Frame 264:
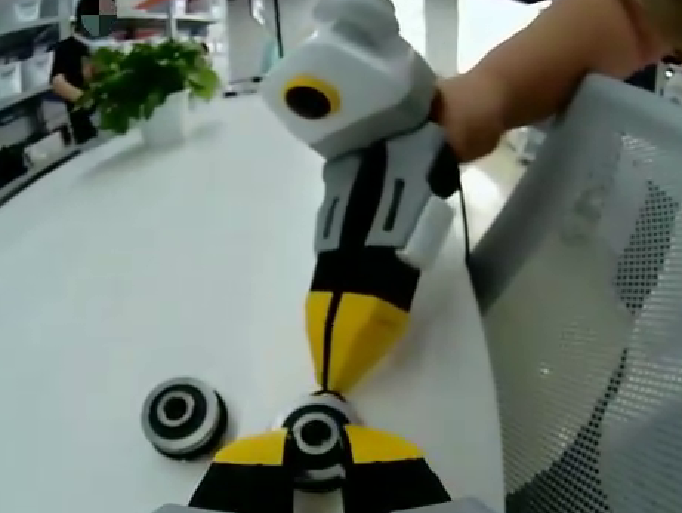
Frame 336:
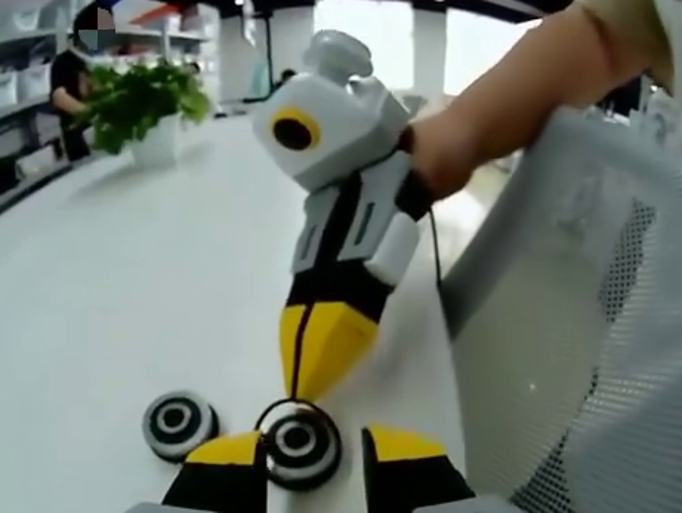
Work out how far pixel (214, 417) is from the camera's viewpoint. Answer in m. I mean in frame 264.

0.121 meters

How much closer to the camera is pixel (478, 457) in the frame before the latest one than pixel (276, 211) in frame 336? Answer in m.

0.286 meters

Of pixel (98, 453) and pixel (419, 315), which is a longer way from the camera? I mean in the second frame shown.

Pixel (419, 315)

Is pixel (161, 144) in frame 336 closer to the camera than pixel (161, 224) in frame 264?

No

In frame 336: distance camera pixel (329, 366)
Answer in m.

0.131 meters

